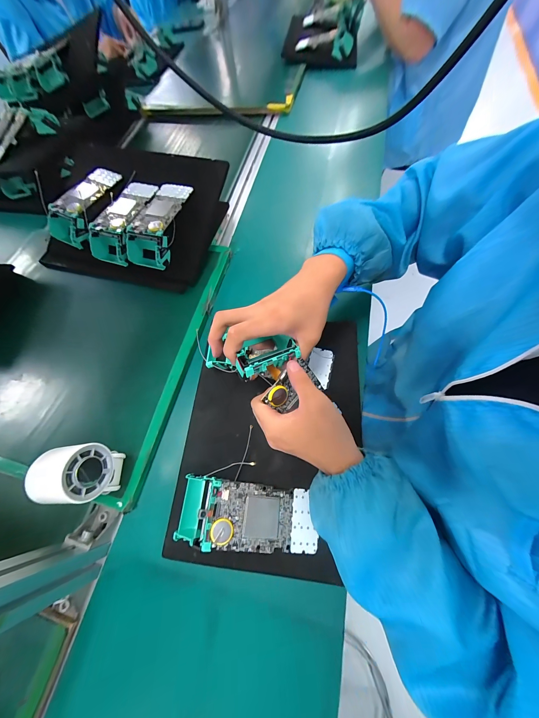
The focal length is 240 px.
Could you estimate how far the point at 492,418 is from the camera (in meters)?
0.188

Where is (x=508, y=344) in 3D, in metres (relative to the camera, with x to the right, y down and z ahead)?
(0.200, -0.012, 0.204)

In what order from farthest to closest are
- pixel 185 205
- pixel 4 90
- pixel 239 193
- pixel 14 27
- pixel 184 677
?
pixel 14 27, pixel 4 90, pixel 239 193, pixel 185 205, pixel 184 677

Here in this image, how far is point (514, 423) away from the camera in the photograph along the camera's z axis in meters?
0.175

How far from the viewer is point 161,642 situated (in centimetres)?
28.3

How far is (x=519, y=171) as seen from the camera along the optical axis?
0.221 m

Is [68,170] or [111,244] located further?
[68,170]

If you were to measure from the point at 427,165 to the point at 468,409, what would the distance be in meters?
0.300

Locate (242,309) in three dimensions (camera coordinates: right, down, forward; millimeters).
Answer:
(-29, -53, 260)

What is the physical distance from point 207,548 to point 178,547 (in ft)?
0.224

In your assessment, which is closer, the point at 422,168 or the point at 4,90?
the point at 422,168

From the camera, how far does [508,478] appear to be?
0.183 metres

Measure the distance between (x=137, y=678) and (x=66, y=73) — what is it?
1250mm

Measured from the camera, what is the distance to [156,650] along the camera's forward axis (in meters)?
0.281

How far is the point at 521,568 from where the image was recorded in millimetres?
163

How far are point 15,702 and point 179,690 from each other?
0.174 m

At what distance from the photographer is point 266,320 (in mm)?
243

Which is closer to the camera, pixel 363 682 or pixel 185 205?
pixel 185 205

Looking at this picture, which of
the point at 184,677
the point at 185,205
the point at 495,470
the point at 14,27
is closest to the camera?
the point at 495,470

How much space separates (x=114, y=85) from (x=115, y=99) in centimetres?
6.0

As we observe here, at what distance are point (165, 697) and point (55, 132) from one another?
105.8cm

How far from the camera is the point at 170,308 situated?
46.8cm

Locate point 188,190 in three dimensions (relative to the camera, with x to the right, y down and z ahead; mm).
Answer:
(-154, -322, 463)
